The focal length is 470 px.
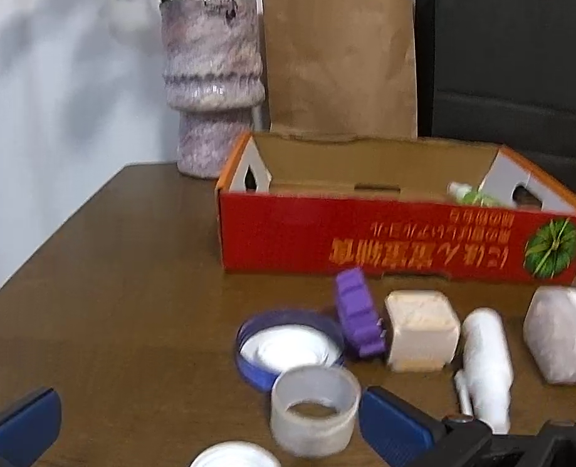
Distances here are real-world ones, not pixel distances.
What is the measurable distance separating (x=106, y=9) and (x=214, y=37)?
23.6 cm

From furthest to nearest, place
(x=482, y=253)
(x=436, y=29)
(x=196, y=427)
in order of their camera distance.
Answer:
1. (x=436, y=29)
2. (x=482, y=253)
3. (x=196, y=427)

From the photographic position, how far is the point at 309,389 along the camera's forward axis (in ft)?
0.78

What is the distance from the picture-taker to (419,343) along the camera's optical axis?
0.27 meters

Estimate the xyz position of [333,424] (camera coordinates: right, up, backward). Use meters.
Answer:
(0.024, -0.089, -0.208)

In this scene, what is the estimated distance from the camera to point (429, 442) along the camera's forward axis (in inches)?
3.85

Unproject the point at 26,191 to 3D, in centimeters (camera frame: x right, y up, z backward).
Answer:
(-46.8, 8.5, -75.0)

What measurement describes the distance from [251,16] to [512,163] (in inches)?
14.51

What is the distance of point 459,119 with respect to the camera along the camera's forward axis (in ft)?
1.89

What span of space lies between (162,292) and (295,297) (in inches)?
4.09

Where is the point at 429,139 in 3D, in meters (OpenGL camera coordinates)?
(0.180, 0.120, -0.565)

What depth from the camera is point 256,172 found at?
1.682ft

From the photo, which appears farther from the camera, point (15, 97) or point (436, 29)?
point (15, 97)

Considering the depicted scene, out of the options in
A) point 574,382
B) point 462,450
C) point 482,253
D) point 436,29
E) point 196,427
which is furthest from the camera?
point 436,29

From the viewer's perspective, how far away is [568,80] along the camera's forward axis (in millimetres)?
544

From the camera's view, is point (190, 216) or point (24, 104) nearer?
point (190, 216)

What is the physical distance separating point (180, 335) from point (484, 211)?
0.25m

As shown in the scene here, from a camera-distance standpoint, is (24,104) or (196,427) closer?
(196,427)

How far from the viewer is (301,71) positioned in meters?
0.61

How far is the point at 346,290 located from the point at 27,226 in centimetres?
72.7

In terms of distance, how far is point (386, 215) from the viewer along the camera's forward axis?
35.8 cm

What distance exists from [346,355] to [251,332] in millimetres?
62

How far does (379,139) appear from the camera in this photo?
564 mm
